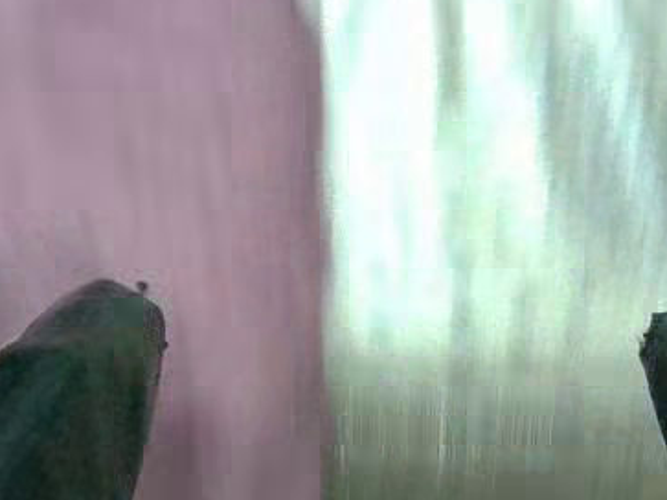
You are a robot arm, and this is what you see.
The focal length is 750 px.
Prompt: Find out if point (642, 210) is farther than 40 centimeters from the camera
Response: no

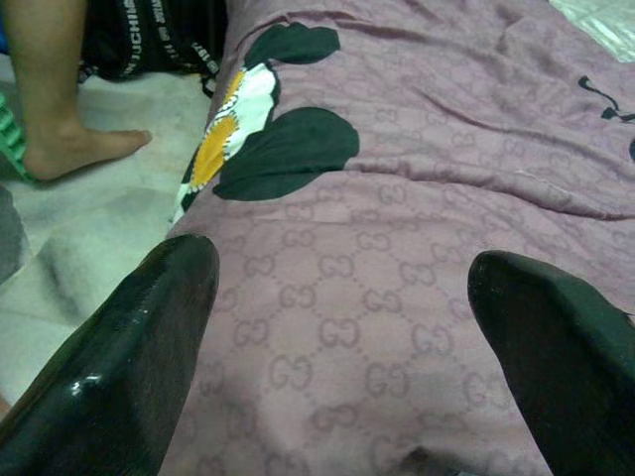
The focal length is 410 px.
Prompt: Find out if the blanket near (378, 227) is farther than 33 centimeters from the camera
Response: no

